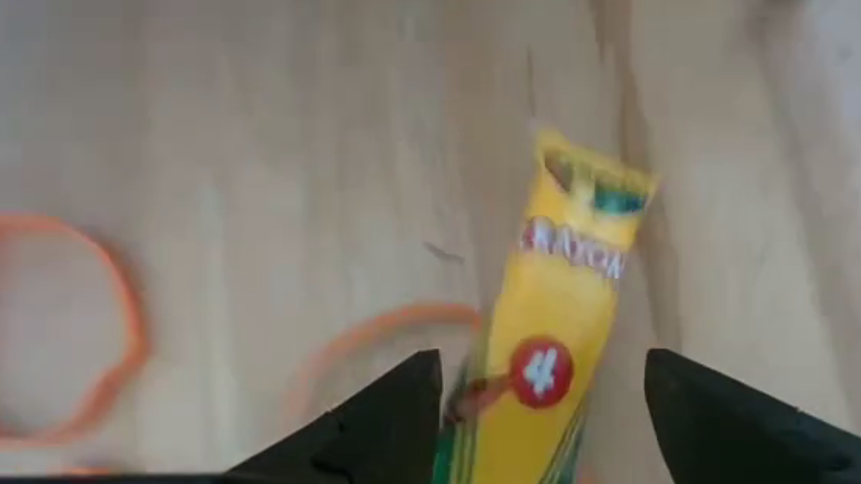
How much should the hand move in the plane perpendicular to the gripper's axis to point right at the yellow-orange packet at <553, 329>? Answer: right by 1 mm, up by 8 mm
